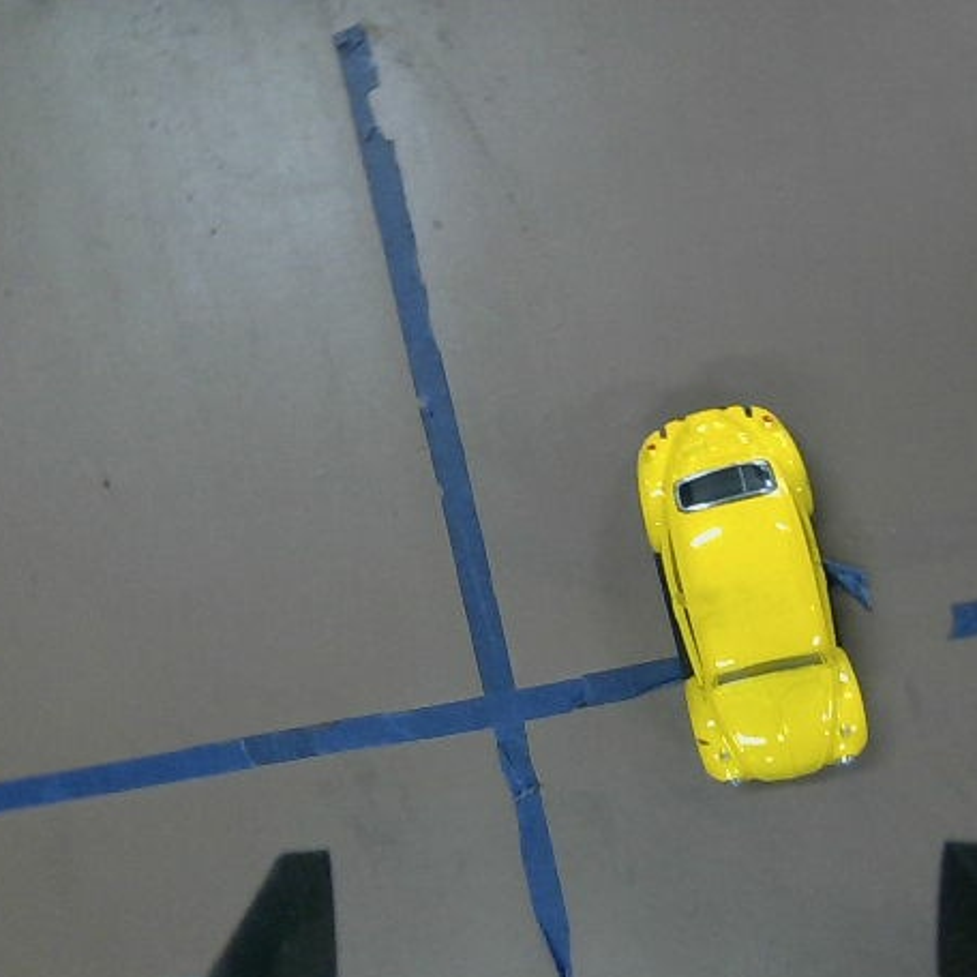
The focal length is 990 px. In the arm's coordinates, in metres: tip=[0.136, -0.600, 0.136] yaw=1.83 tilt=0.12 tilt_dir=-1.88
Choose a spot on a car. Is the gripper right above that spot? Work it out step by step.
Car: at (774, 695)
Going straight down, the gripper lands at: (646, 689)
Error right in the image ≈ 0.035 m
Error up in the image ≈ 0.004 m
Image right, in the arm's axes = (cos(yaw), sin(yaw)) = (cos(1.83), sin(1.83)) = (-0.256, 0.967)
Image up, in the arm's axes = (-sin(yaw), cos(yaw)) = (-0.967, -0.256)
Move = error right · image right + error up · image up = 0.035 · (-0.256, 0.967) + 0.004 · (-0.967, -0.256) = (-0.013, 0.033) m
Goal = tip + move = (0.136, -0.600) + (-0.013, 0.033) = (0.123, -0.567) m
Length of the move = √((-0.013)² + 0.033²) = 0.035 m
Lined up (within 0.02 m)? 0.035 ≥ 0.02, so no
